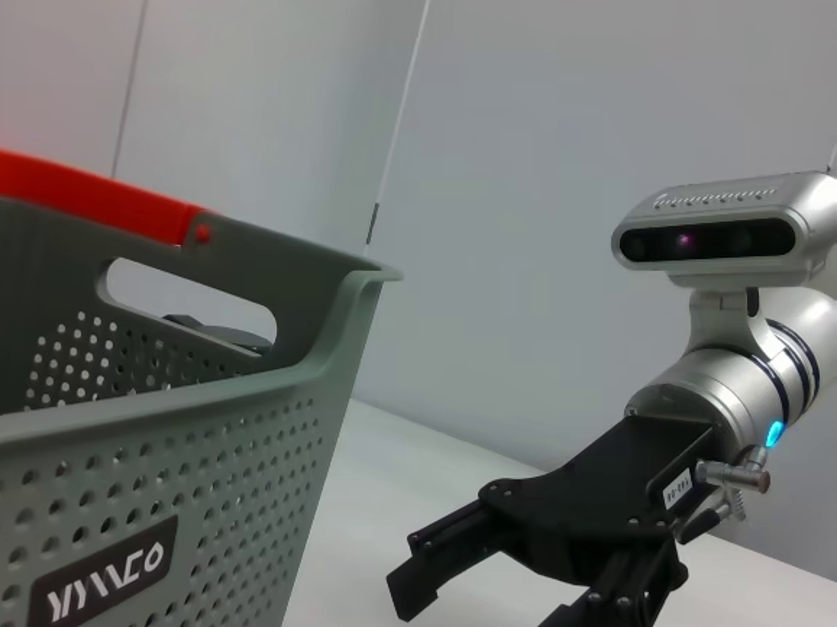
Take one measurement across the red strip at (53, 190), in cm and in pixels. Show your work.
True span: about 2.4 cm
Edge pixels: (49, 207), (60, 163)
Apparent span = sqrt((60 - 49)^2 + (207 - 163)^2) = 45 px
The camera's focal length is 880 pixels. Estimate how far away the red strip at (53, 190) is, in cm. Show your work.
Distance = focal length * true span / apparent span = 880 * 2.4 / 45 = 46.9 cm
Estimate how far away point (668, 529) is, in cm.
34.5
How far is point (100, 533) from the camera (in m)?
0.241
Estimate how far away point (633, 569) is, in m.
0.335
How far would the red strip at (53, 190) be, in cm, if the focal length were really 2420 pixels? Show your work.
Distance = focal length * true span / apparent span = 2420 * 2.4 / 45 = 129.1 cm
